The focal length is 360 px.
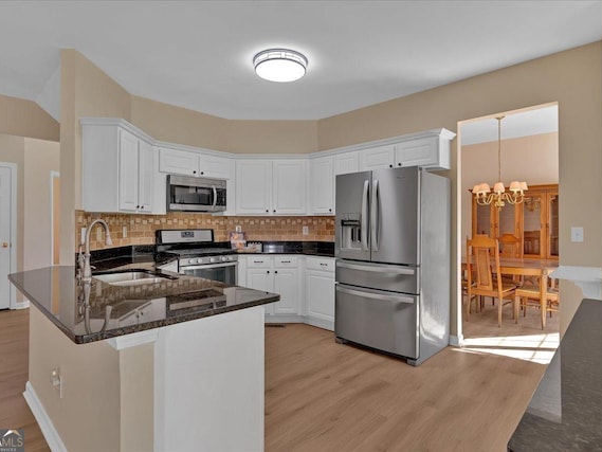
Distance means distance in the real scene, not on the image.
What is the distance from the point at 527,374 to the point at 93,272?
3510 millimetres

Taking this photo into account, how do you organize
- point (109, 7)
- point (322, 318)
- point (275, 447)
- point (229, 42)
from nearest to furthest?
1. point (275, 447)
2. point (109, 7)
3. point (229, 42)
4. point (322, 318)

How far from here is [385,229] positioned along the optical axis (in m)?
3.46

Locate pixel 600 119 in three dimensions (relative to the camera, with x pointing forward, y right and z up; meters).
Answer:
(2.88, 2.35, 0.84)

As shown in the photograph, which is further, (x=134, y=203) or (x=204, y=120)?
(x=204, y=120)

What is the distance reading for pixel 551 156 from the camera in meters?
6.08

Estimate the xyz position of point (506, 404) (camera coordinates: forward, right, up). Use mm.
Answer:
(2543, 1425, -1243)

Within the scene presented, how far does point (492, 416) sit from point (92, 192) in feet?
11.5

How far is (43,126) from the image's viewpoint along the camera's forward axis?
4228mm

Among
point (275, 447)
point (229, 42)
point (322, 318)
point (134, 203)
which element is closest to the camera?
point (275, 447)

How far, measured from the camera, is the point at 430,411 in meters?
2.45

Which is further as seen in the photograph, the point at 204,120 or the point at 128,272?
the point at 204,120

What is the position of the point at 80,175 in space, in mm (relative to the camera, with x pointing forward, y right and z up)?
(3069, -1883, 434)

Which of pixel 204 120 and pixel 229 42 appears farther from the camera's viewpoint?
pixel 204 120

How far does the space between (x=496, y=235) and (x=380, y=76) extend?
4.32 meters

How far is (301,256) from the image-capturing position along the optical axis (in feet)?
14.9

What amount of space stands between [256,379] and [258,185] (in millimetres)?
3352

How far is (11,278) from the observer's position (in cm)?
217

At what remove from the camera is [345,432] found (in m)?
2.22

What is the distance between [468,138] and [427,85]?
309 cm

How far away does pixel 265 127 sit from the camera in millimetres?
5071

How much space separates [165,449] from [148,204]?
2871mm

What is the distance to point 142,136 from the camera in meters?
3.64
